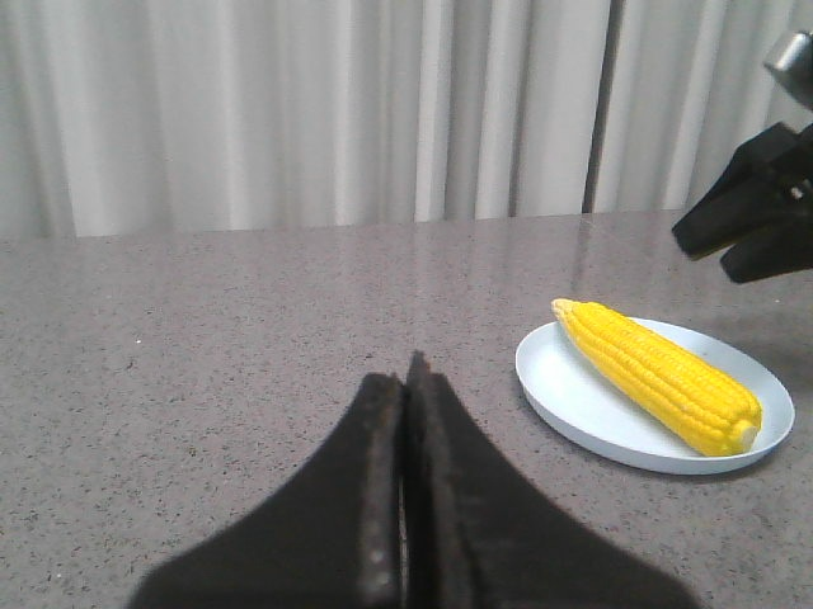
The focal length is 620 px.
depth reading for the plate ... 0.445 m
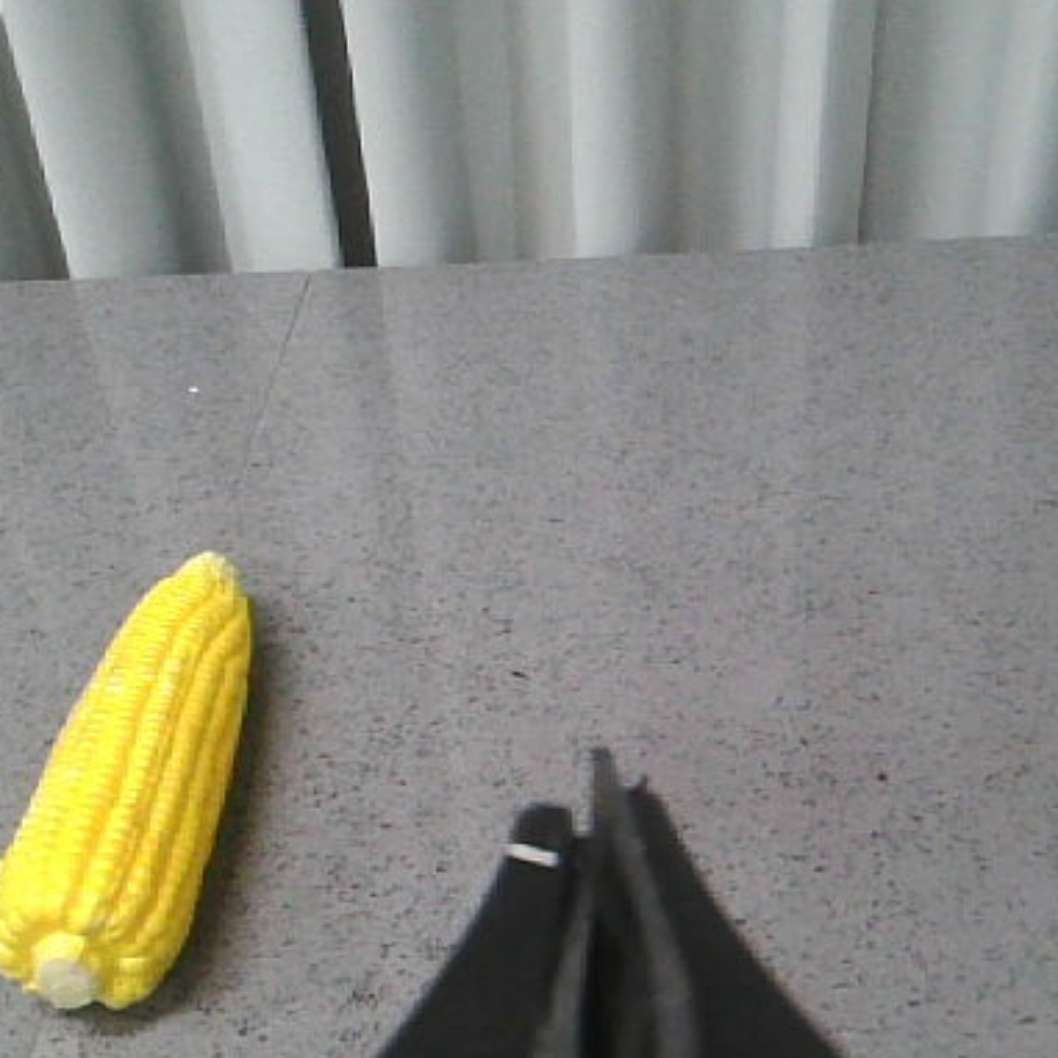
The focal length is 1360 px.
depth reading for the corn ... 0.344 m
